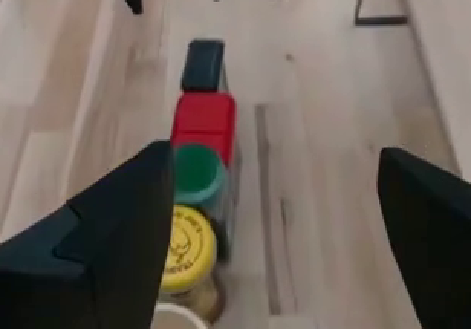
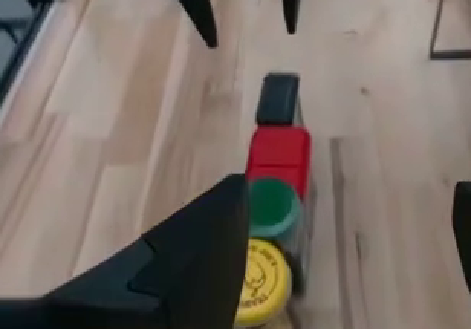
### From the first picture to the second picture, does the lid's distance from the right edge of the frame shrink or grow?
Shrink

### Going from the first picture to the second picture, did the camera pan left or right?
Left

